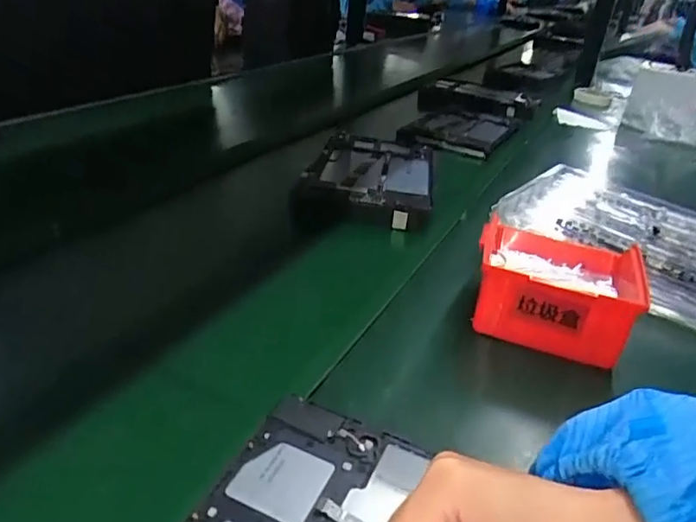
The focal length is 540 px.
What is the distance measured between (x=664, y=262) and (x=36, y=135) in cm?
81.8

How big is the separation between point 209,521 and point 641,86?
4.024 feet

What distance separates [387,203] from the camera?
61.0 cm

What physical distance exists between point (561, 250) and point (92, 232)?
556 mm

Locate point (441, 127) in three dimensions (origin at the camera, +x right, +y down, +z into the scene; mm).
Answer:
(158, -227, 915)

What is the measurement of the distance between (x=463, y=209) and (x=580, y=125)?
0.55 m

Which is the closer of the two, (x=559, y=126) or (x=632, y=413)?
(x=632, y=413)

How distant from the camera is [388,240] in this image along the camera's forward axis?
0.61 m

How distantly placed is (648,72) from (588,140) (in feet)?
0.93

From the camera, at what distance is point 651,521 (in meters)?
0.21

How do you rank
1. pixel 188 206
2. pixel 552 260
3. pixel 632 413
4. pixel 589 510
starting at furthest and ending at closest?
1. pixel 188 206
2. pixel 552 260
3. pixel 632 413
4. pixel 589 510

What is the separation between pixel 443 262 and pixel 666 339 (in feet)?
0.68

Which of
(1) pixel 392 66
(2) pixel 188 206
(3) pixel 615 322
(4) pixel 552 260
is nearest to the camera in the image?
(3) pixel 615 322

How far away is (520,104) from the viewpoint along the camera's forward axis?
113.2 centimetres

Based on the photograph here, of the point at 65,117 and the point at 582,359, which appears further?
the point at 65,117

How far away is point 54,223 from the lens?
66.9 centimetres

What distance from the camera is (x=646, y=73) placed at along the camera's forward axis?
115.8 cm

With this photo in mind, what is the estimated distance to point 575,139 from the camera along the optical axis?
1042mm

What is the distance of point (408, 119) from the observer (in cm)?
112.5

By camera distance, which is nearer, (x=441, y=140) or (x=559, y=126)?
(x=441, y=140)

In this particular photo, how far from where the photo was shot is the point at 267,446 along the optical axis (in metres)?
0.30

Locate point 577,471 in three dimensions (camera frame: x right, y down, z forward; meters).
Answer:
(0.105, 0.097, 0.249)

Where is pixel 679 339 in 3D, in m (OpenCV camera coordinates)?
(0.291, 0.068, 0.473)
